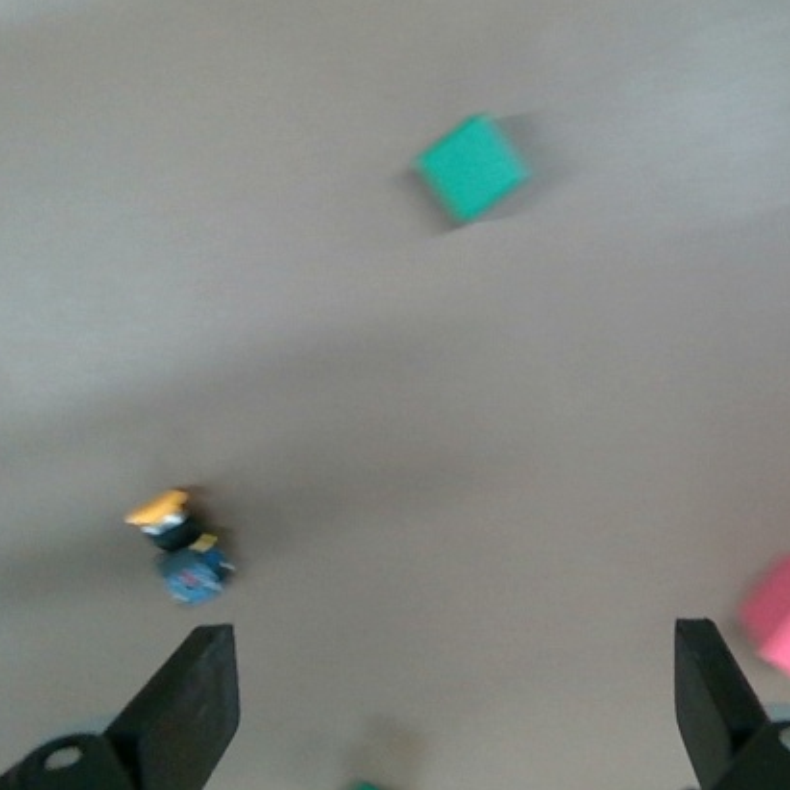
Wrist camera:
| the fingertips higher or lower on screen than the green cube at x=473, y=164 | lower |
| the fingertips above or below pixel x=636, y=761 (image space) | above |
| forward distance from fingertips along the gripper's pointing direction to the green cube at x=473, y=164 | 0.304 meters |
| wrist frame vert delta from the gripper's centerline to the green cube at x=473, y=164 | 0.146 meters up |
